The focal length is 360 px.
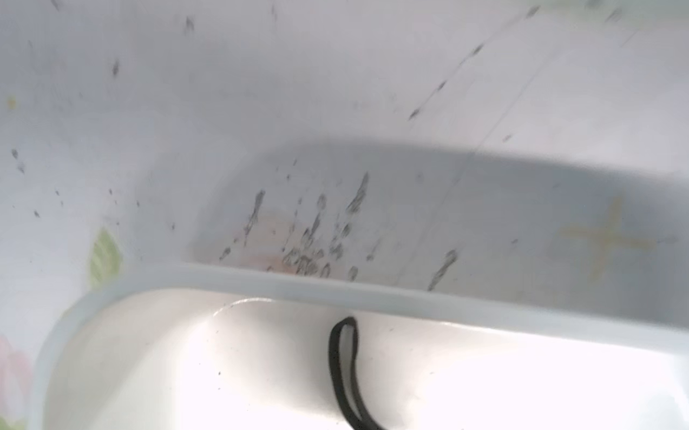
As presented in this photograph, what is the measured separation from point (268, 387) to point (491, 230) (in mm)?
113

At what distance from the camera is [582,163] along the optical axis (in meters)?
0.145

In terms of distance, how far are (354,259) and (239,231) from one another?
0.164ft

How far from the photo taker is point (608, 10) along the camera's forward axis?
146mm

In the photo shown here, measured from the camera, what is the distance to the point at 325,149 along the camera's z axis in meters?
0.152

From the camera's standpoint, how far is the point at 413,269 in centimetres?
14.9

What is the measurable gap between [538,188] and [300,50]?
0.106 meters

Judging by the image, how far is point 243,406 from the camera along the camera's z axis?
0.151 m

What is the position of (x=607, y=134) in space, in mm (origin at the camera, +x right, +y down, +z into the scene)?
(98, -27, 145)

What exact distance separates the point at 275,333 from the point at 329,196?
0.060 meters

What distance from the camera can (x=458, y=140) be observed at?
0.487 ft

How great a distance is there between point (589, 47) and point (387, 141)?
0.257 feet

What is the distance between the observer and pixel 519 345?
0.145 metres

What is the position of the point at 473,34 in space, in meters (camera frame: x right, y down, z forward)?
(0.048, -0.061, 0.149)

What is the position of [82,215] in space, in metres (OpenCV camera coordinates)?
(-0.117, 0.001, 0.160)

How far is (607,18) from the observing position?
0.146m

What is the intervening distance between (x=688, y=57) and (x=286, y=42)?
146mm

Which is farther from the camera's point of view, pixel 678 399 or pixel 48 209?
pixel 48 209

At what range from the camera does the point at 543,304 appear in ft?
0.476
